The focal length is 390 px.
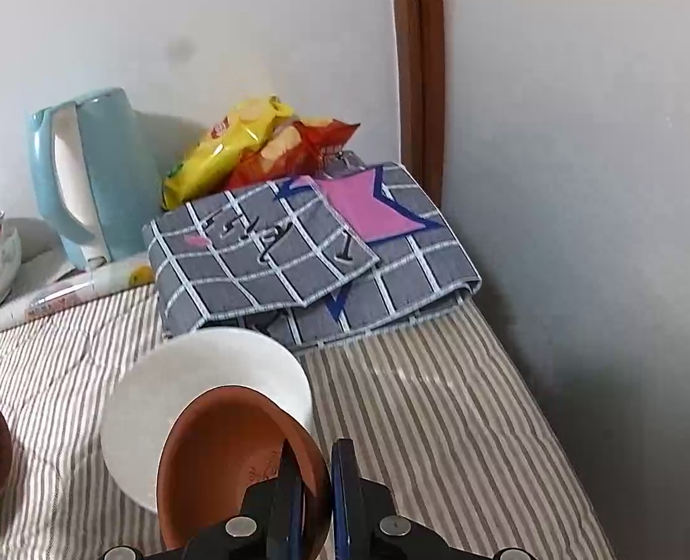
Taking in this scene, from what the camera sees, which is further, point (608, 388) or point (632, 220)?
point (608, 388)

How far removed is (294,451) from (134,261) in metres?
0.335

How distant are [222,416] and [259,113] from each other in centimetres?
37.2

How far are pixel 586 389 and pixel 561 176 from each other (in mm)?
212

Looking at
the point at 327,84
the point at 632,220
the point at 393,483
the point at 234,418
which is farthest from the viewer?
the point at 327,84

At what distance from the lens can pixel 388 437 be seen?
23.4 centimetres

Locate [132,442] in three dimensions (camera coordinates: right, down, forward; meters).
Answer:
(-0.121, 0.088, 0.184)

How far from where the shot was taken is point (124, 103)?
0.352 m

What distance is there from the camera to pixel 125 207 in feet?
1.227

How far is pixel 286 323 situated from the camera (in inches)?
11.88

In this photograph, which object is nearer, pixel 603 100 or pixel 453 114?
pixel 603 100

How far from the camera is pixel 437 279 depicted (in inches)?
11.78

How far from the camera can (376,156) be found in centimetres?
59.6

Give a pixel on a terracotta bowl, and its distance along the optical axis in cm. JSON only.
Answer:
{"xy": [227, 464], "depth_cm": 12.7}

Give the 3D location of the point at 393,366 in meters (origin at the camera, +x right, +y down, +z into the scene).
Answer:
(0.036, 0.063, 0.281)

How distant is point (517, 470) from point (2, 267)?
1.896ft

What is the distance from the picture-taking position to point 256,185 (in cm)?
35.8

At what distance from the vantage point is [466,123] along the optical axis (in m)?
0.472
